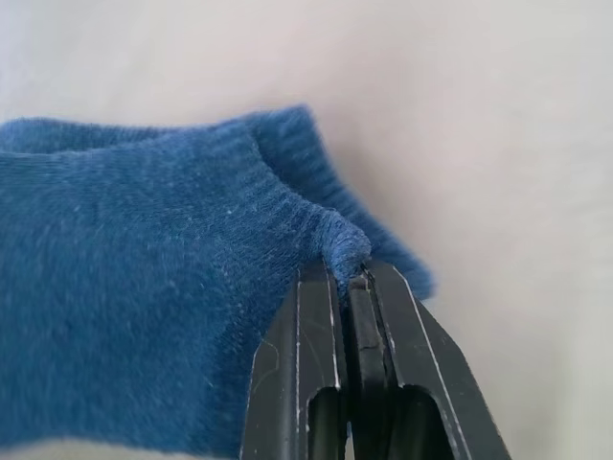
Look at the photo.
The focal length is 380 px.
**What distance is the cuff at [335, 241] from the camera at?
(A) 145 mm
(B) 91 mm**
B

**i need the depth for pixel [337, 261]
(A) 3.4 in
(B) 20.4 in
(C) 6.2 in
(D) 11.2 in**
A

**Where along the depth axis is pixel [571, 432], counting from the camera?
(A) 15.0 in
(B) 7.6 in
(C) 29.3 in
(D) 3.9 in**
D

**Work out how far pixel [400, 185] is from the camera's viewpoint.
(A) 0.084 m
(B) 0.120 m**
B

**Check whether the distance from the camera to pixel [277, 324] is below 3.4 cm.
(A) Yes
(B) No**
B

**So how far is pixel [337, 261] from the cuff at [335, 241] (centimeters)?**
0.7 cm

